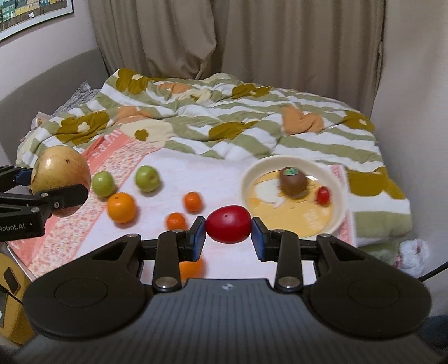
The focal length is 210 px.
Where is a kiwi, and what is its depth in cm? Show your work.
Pixel: (293, 182)
Edges: (293, 167), (293, 198)
Size in the image = 198 - 167 = 31 px
True size ≈ 5.8 cm
Depth = focal length × true size / size in the image = 210 × 5.8 / 31 = 39.3 cm
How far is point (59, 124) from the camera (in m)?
0.834
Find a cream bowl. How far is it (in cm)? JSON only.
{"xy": [335, 217], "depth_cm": 32.4}
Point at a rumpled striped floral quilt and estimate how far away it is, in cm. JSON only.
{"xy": [224, 123], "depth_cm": 91.4}
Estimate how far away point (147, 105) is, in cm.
103.4
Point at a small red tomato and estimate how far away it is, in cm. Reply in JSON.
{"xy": [322, 195], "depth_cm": 35.0}
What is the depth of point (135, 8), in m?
1.077
